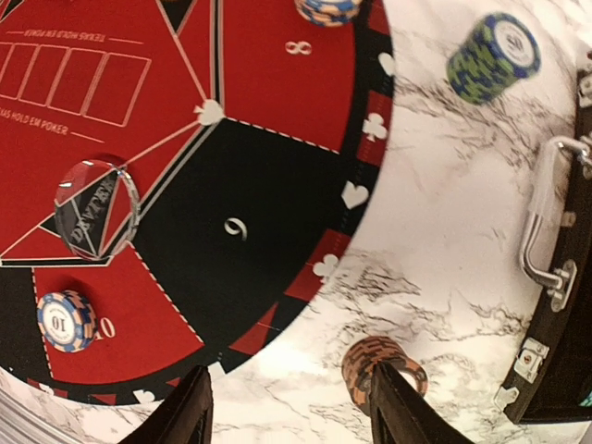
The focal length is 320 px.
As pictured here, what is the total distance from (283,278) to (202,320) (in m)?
0.05

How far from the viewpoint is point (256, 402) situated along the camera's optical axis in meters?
0.18

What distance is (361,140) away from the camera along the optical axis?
17.2 cm

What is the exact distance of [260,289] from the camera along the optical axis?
0.17 metres

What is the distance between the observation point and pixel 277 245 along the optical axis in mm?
174

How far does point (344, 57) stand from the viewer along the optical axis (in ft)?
0.56

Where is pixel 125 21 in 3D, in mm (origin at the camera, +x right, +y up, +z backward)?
(-110, 134, -168)

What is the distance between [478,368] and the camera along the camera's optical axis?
0.18 metres

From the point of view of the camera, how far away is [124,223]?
17.0 centimetres

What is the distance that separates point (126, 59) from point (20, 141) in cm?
10.1

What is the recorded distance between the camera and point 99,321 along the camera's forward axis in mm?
176

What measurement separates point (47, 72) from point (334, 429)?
12.71 inches

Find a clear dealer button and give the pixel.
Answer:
(94,209)

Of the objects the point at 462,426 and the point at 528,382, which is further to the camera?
the point at 462,426

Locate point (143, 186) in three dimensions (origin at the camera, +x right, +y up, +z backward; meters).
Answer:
(-0.084, 0.019, -0.173)

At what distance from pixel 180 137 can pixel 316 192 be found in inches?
3.29
